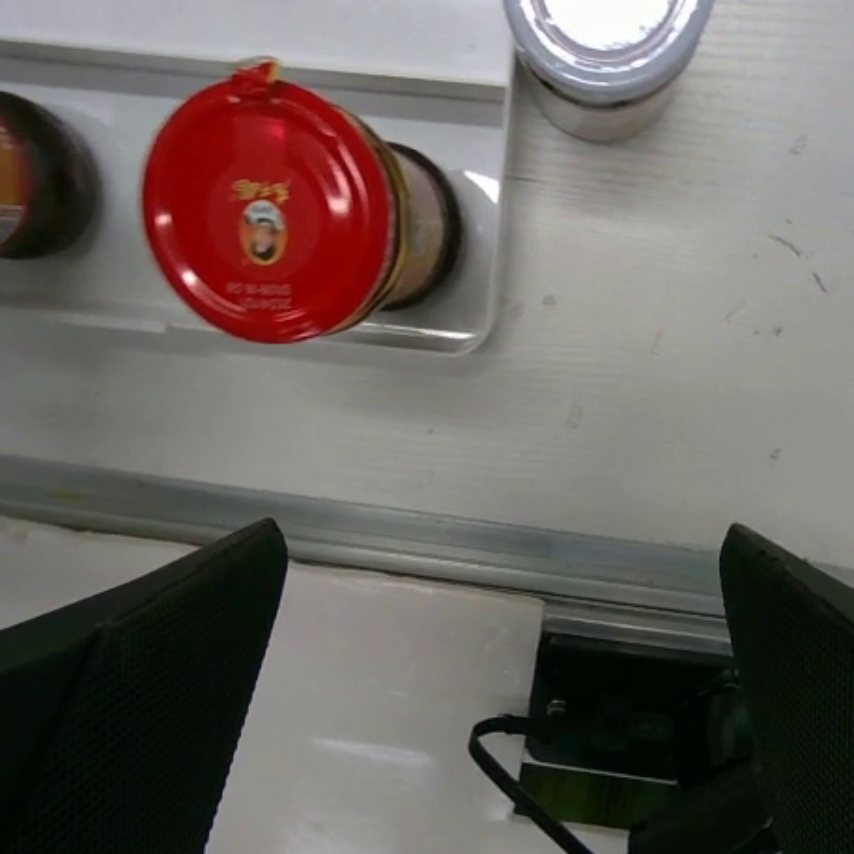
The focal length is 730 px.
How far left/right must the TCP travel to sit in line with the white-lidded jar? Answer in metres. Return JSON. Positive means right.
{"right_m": 0.026}
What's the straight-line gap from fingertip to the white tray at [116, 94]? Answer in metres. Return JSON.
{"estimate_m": 0.289}
